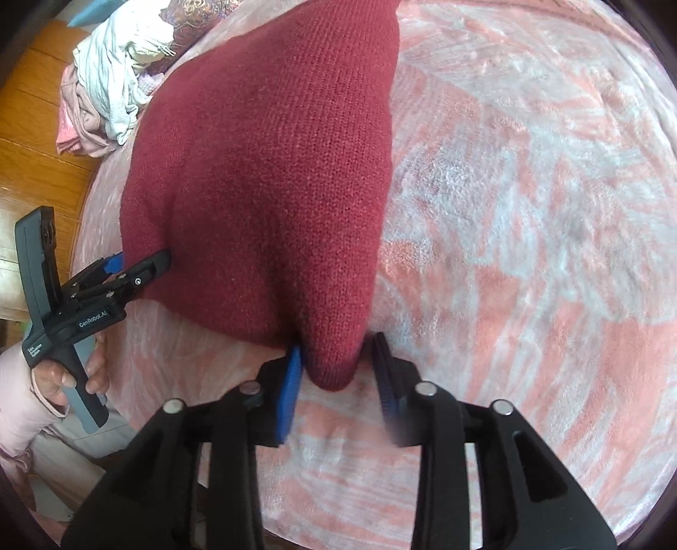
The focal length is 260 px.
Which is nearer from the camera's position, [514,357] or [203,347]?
[514,357]

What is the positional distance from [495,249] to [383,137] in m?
0.069

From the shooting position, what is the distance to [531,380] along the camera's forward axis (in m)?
0.087

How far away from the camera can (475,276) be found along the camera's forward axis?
10.5 cm

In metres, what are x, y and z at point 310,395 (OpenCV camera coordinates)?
(-0.016, 0.063, 0.128)

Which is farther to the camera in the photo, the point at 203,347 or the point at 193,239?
the point at 203,347

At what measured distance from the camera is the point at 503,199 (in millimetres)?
103

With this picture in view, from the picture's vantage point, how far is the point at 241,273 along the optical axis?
0.353 feet

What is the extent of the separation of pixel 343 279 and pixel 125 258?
0.178m

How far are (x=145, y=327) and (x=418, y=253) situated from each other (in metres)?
0.270

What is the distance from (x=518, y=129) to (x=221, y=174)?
156 mm

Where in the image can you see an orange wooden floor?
[30,123]

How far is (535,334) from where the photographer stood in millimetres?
90

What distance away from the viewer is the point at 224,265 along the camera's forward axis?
111mm

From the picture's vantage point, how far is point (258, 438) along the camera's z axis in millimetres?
63

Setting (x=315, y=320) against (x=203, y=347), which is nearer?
(x=315, y=320)

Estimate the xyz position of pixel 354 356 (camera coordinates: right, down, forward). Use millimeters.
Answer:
(6, 33, 107)

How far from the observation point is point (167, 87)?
0.148 meters
